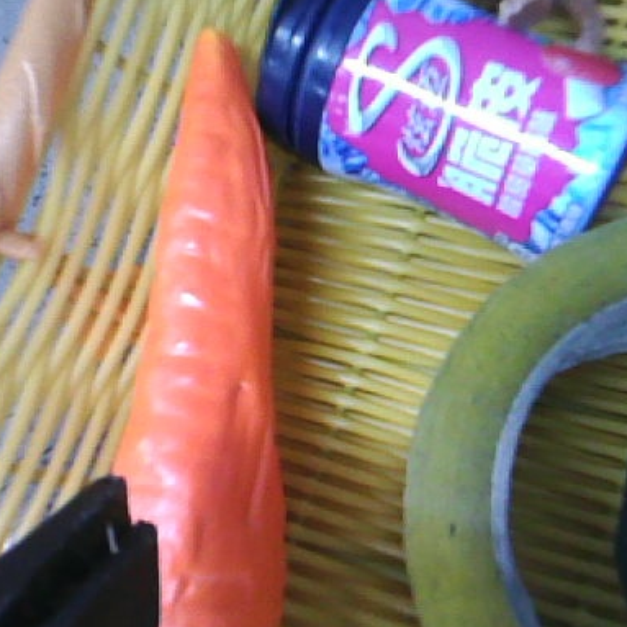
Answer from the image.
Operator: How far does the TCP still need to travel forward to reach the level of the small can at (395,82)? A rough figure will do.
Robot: 8 cm.
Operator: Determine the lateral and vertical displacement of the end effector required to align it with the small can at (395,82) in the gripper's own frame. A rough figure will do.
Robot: 0 cm to the right, 6 cm up.
